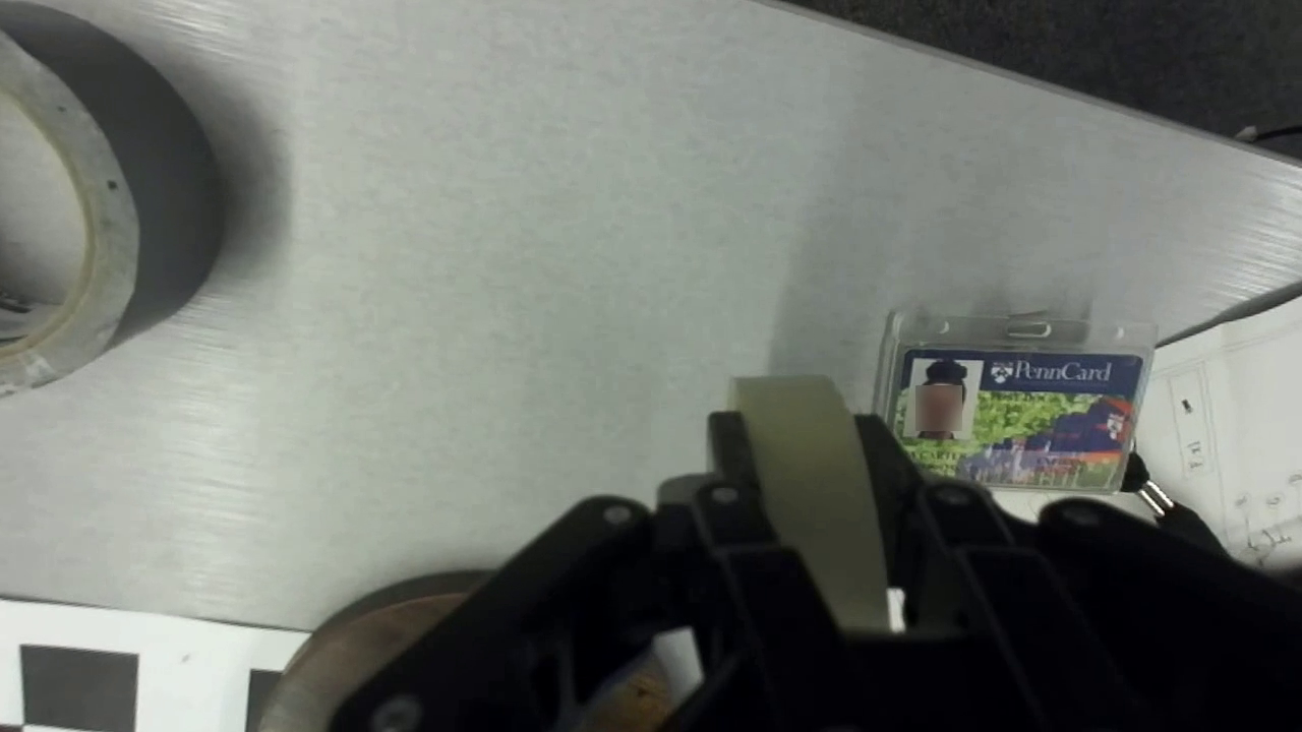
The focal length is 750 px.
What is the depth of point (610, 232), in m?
0.252
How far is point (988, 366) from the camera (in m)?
0.272
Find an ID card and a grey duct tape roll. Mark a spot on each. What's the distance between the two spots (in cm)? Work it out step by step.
ID card: at (1014, 418), depth ~ 27.7 cm
Grey duct tape roll: at (93, 95), depth ~ 19.1 cm
Gap in the image plane ~ 29.1 cm
Depth gap = 27.7 - 19.1 = 8.6 cm
Straight-line distance = sqrt(gap in the image plane**2 + depth gap**2) = sqrt(29.1**2 + 8.6**2) = 30.3 cm
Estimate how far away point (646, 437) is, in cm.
27.8
